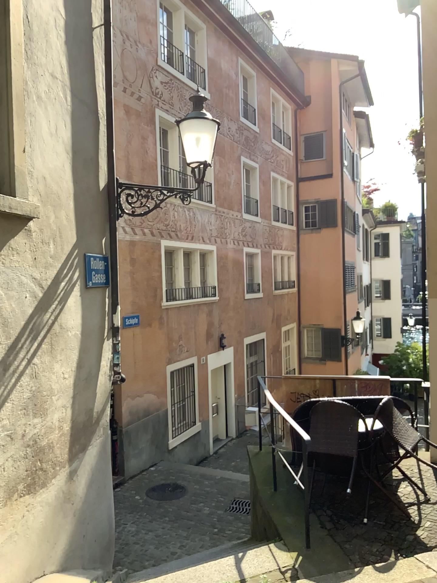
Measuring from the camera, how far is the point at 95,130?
461 centimetres

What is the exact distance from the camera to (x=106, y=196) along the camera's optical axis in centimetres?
478

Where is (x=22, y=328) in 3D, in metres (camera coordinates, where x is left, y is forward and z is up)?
(1.35, 3.34, -0.26)

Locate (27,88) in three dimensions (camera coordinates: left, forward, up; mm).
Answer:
(1369, 3457, 1432)

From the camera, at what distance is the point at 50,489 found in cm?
371

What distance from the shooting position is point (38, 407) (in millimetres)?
3551

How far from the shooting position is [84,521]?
4488 millimetres

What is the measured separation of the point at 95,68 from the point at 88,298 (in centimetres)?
222

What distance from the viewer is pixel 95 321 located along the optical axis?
456 cm

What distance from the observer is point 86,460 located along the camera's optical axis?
445 centimetres

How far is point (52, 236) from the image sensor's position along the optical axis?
3.73 m

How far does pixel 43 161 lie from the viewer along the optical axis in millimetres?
3613

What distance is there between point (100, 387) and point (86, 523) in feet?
4.16

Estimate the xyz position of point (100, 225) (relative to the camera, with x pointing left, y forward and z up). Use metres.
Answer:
(1.15, 4.66, 0.62)

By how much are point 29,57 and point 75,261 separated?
1.58m
